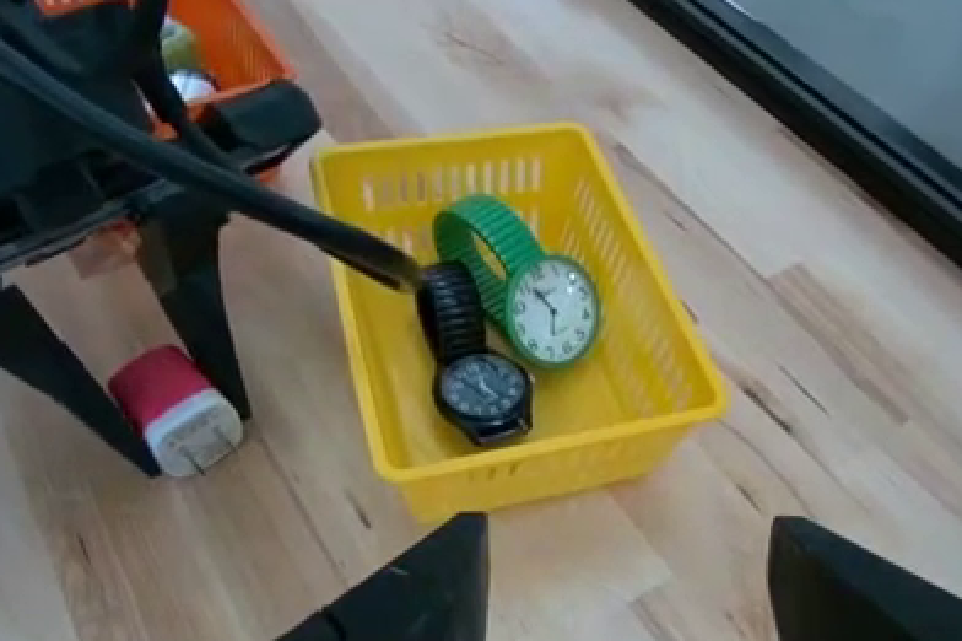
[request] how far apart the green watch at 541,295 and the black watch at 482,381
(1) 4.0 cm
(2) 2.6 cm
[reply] 1
